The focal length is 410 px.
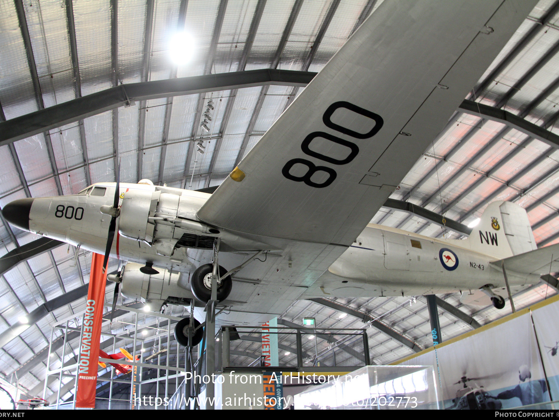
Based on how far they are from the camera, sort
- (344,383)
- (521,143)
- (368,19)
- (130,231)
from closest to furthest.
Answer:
(368,19) → (344,383) → (130,231) → (521,143)

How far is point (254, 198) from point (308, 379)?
6.54 metres

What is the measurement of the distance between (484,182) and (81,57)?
19006mm

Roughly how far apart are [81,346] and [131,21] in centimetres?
1222

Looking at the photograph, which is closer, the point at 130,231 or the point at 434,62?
the point at 434,62

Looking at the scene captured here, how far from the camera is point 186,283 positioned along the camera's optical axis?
38.2 feet

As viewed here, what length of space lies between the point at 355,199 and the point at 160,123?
10.9 meters

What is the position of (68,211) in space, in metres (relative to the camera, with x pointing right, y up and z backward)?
(-4.72, -0.03, -9.18)

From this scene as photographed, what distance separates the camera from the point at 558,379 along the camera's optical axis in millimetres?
4652

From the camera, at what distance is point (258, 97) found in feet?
55.2

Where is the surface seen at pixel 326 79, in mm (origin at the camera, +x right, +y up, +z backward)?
(672, 1863, -5901)

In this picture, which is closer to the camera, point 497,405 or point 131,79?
point 497,405

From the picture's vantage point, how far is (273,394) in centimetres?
1024

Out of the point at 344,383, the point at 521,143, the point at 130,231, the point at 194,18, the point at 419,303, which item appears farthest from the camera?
the point at 419,303

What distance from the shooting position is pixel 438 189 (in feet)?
74.3

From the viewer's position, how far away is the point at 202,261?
9.83m

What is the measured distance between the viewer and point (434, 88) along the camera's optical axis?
6.01m

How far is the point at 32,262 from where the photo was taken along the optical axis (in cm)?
1987

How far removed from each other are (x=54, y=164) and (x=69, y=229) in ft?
25.2

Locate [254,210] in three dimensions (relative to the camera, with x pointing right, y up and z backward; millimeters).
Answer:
(-478, -4, -7785)

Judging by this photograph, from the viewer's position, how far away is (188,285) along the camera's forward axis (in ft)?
38.4

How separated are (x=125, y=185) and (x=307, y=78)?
324 inches

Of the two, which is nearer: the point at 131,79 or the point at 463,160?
the point at 131,79
